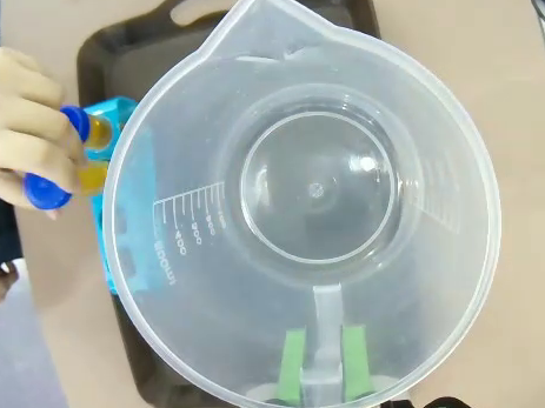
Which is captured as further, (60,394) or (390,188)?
(60,394)

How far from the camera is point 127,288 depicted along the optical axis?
100 millimetres

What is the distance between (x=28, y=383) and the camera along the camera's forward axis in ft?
5.002

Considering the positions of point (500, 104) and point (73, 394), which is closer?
point (500, 104)

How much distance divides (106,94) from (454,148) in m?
0.387

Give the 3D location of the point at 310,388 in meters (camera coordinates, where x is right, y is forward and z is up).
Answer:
(0.010, 0.109, -0.050)

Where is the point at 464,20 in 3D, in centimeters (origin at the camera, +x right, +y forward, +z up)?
(18.6, 36.6, 18.5)

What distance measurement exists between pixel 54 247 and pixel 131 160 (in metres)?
0.397

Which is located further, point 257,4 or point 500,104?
point 500,104

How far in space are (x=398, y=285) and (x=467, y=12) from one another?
0.347 meters

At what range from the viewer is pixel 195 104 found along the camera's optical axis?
110 millimetres

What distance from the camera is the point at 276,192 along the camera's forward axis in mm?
179

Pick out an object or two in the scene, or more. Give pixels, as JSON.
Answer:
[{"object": "clear graduated beaker", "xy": [316, 199]}]

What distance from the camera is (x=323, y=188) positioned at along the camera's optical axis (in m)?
0.179

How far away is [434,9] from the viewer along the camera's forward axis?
1.211 ft

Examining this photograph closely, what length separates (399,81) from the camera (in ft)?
0.313

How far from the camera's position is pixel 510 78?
363 mm

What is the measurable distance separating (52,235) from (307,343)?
1.289 feet
